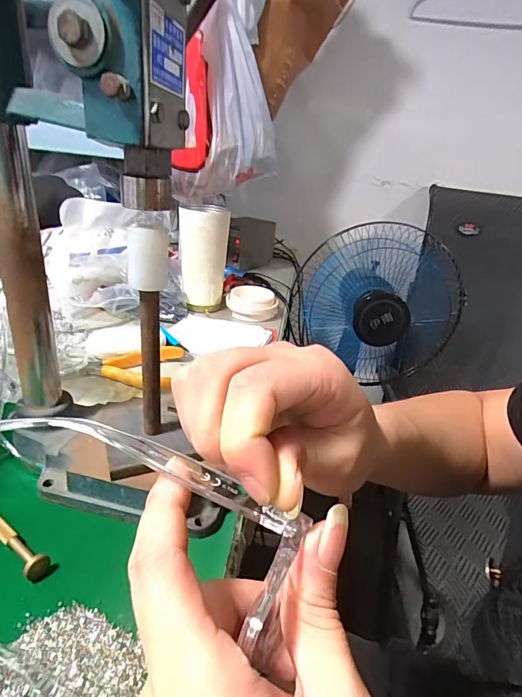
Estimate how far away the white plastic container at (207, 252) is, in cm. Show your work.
Edge pixels: (205, 205), (204, 312)
Real size ~ 17.9 cm
Size in the image = sqrt((205 - 204)**2 + (312 - 205)**2) = 107 px
Focal length ~ 400 px
Distance = focal length * real size / size in the image = 400 * 17.9 / 107 = 66.9 cm
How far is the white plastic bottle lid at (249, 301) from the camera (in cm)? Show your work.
Edge pixels: (225, 300), (278, 305)
Real size ~ 9.2 cm
Size in the image = sqrt((278 - 225)**2 + (305 - 300)**2) = 53 px
Distance = focal length * real size / size in the image = 400 * 9.2 / 53 = 69.4 cm
